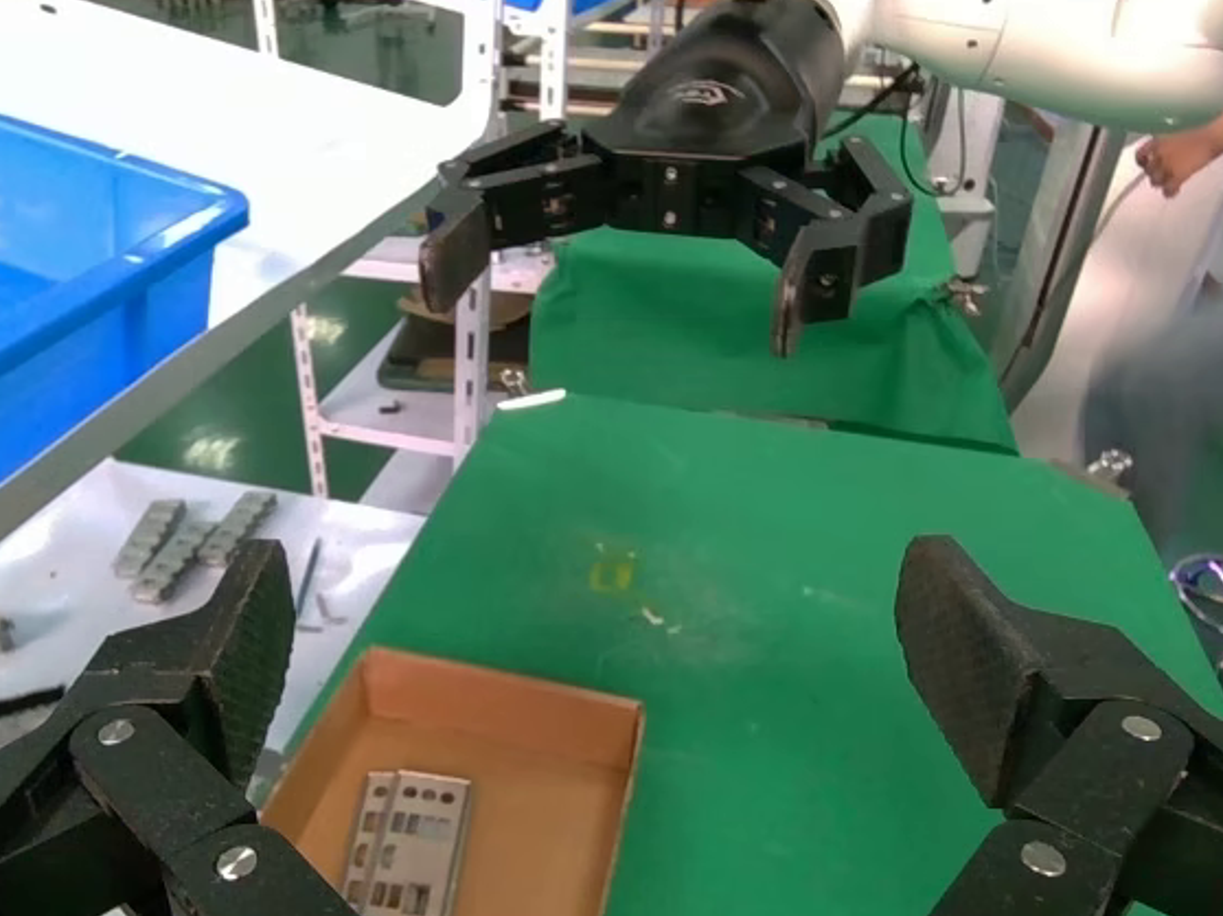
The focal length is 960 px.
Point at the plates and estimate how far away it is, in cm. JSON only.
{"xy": [402, 857], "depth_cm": 52.2}
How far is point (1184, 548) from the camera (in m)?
2.132
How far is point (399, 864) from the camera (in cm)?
51.8
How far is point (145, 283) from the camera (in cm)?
37.6
